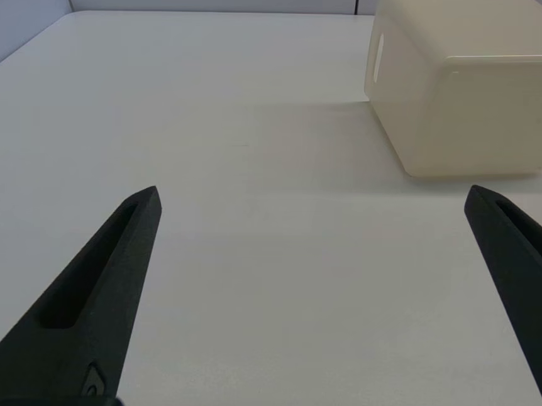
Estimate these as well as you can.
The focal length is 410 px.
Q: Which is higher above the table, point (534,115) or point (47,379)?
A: point (47,379)
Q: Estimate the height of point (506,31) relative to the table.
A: 9.3 cm
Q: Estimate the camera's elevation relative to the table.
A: 17.6 cm
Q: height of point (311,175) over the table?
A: 0.0 cm
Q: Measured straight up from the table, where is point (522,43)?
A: 9.1 cm
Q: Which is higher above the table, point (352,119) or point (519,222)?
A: point (519,222)
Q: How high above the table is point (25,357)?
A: 11.4 cm
